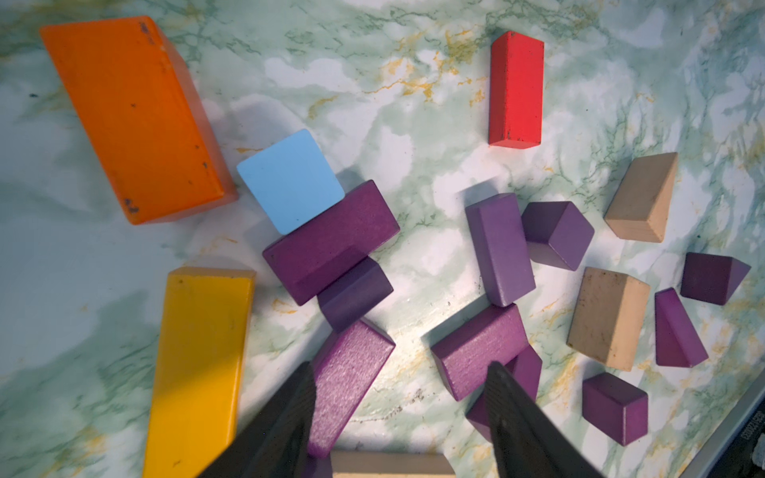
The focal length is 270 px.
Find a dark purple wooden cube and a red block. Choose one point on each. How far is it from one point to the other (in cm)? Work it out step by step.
Dark purple wooden cube: at (614, 404), depth ~ 19.2 cm
Red block: at (516, 85), depth ~ 16.2 cm
Gap in the image plane ~ 21.7 cm
Depth gap = 19.2 - 16.2 = 3.0 cm
Total distance = sqrt(gap in the image plane**2 + depth gap**2) = sqrt(21.7**2 + 3.0**2) = 21.9 cm
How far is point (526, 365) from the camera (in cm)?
18.2
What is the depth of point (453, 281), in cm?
17.0
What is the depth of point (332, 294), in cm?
12.0
